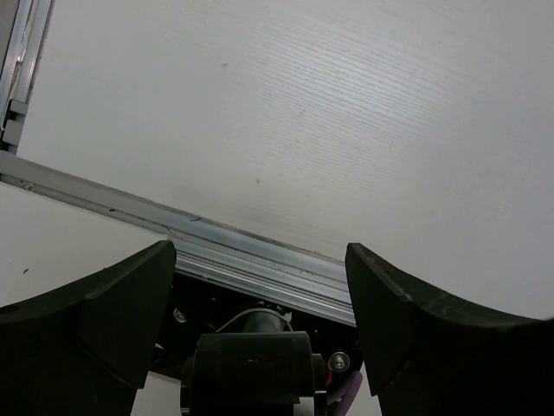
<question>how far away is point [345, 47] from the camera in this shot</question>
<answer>29.2 centimeters.</answer>
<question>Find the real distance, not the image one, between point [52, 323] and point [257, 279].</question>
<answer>25.3 centimeters.</answer>
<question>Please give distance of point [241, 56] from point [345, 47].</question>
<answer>9.0 centimeters.</answer>
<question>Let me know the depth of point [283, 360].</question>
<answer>18.7 centimeters.</answer>
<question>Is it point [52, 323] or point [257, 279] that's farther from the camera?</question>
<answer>Point [257, 279].</answer>
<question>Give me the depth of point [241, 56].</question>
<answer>29.3 centimeters.</answer>
